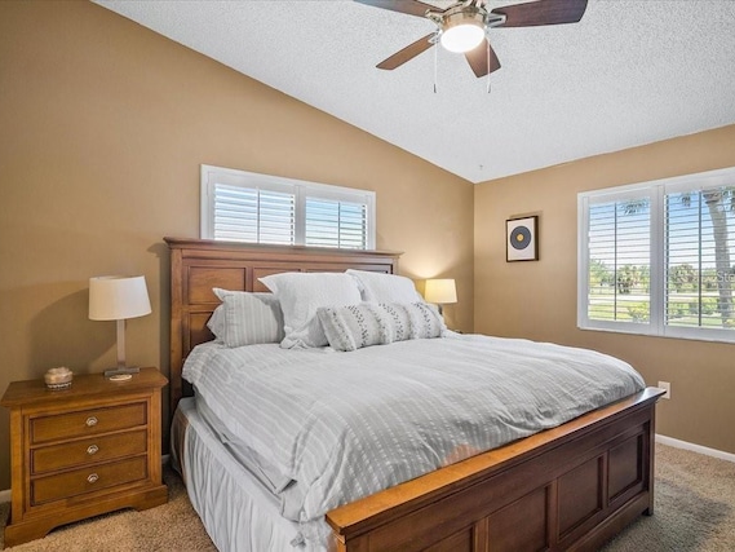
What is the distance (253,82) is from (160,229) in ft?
4.50

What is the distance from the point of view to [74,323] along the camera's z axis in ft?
8.72

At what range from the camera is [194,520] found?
2243mm

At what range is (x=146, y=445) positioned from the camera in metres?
2.36

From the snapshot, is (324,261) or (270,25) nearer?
(270,25)

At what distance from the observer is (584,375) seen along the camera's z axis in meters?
2.07

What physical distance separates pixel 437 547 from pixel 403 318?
5.02 feet

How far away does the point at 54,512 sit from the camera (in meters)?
2.13

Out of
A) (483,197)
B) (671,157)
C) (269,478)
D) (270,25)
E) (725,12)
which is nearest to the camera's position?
(269,478)

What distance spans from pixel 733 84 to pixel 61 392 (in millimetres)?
4179

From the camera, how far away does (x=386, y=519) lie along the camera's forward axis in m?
1.22

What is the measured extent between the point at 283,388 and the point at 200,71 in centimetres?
256

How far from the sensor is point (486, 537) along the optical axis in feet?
4.98

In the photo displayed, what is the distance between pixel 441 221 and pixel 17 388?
369cm

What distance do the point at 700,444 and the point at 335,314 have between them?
9.54 feet

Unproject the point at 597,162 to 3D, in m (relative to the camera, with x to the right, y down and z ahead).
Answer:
(2.03, -1.00, 3.77)

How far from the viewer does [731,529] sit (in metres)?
2.19

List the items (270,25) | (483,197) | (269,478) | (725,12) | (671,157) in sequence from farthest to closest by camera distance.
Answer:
(483,197) > (671,157) > (270,25) > (725,12) > (269,478)

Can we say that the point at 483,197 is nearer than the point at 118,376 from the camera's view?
No

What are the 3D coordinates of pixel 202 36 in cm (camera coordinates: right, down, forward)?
(-114, -165, 294)

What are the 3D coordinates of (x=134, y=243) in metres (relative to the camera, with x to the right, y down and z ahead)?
(-1.55, -0.22, 2.85)

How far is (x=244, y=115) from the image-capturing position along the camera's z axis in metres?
3.31
